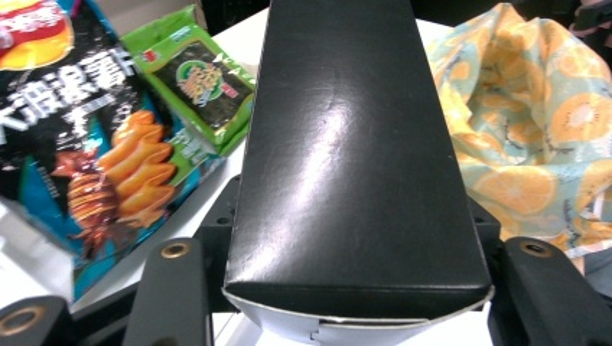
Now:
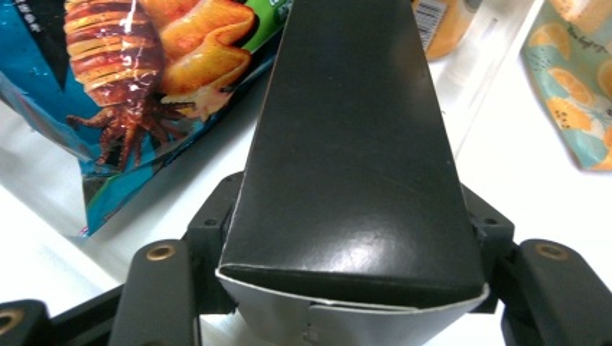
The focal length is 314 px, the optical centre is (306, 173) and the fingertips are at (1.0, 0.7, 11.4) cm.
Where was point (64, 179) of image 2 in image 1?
[61, 271]
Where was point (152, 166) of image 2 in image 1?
[114, 257]
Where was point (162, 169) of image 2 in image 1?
[122, 259]
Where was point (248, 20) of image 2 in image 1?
[171, 170]
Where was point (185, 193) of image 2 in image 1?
[137, 273]
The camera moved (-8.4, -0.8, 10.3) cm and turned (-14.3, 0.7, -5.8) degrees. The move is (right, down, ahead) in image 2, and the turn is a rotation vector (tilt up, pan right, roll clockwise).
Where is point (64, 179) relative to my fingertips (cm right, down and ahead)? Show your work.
In image 1: (61, 271)
Lens distortion: small, but the shift is too small to rely on once the turn is undone
Estimated depth ≈ 15.1 cm
Right of the camera ≈ -11.8 cm
Down from the camera ≈ 0.3 cm
Offset = (right, down, depth) - fingertips = (-11.8, 0.3, 15.1) - (1.0, 0.7, 11.4) = (-12.8, -0.4, 3.7) cm
Is that point where the fingertips would close? no
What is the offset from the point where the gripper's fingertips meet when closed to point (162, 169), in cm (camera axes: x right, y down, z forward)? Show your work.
In image 1: (122, 259)
Lens distortion: small
With the camera's turn undone = (122, 259) rotated by (14.3, -0.7, 5.8) degrees = (118, 160)
Disparity in x = 118 - 162 = -44 px
Pixels from centre = 118 - 306 = -188 px
Depth = (focal length × move right - pixels from centre × move ahead) / disparity = (314 × (-8.4) - (-188) × 10.3) / (-44) = (-2637.6 - (-1936.4)) / (-44) = -701.2 / (-44) = 15.9 cm
Right of the camera = (x - centre x) × depth / focal length = (162 - 306) × 15.9 / 314 = -7.3 cm
Down from the camera = (y - centre y) × depth / focal length = (169 - 173) × 15.9 / 314 = -0.2 cm
Offset = (right, down, depth) - fingertips = (-7.3, -0.2, 15.9) - (1.0, 0.7, 11.4) = (-8.3, -0.9, 4.5) cm
Is that point where the fingertips would close? no
